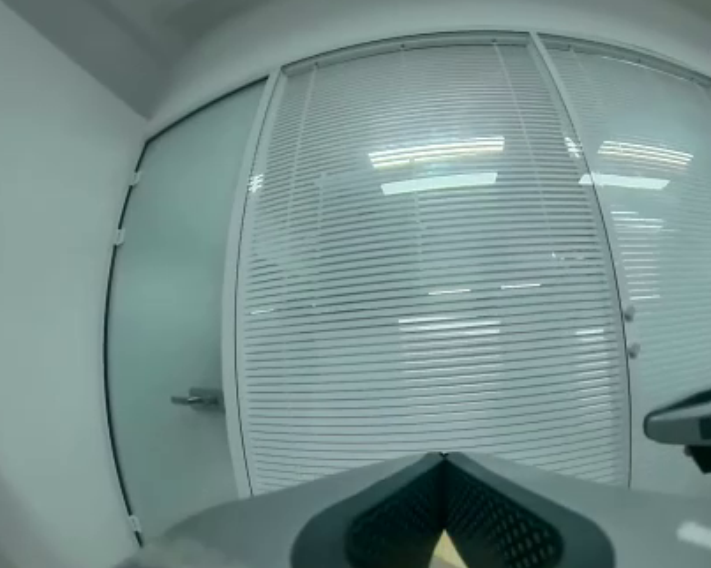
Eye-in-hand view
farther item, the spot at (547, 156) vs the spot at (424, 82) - The spot at (424, 82).
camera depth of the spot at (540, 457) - 46.5 cm.
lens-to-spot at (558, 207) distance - 59.6 cm.
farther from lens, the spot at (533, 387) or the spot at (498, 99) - The spot at (498, 99).
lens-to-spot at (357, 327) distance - 70.1 cm.
